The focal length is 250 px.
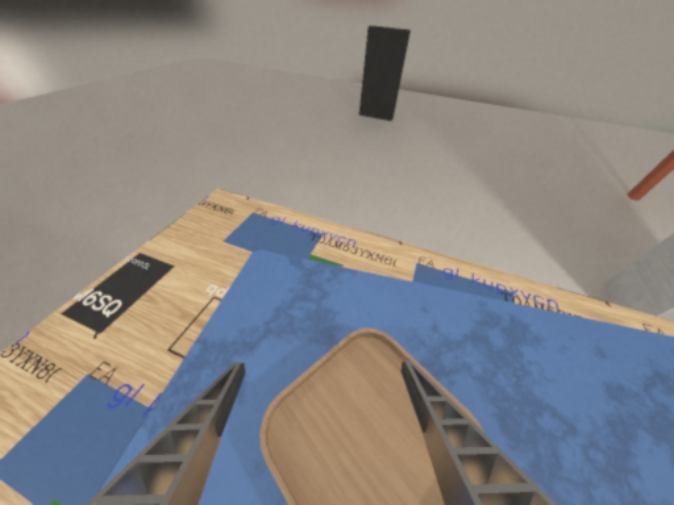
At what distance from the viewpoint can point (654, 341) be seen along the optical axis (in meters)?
0.239

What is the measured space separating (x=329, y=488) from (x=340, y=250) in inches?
8.17

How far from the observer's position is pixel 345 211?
1.766 m

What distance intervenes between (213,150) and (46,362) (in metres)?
2.461

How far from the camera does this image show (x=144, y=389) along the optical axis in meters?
0.192

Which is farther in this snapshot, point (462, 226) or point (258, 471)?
point (462, 226)

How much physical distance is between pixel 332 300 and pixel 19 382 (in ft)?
0.818

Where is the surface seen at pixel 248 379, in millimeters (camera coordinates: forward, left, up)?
(200, 70, -100)

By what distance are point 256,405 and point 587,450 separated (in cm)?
23.9

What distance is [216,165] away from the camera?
2.103 m

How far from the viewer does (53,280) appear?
1.268 metres

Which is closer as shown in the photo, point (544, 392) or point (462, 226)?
point (544, 392)

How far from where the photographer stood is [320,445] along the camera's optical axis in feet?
0.562

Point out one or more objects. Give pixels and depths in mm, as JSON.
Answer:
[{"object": "tray", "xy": [352, 430], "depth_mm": 178}]

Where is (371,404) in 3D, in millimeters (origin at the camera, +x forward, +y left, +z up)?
(189, -26, -114)

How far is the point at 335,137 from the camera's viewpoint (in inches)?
101.77

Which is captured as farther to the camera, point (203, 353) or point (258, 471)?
point (203, 353)

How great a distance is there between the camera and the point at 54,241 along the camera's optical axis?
144.6cm
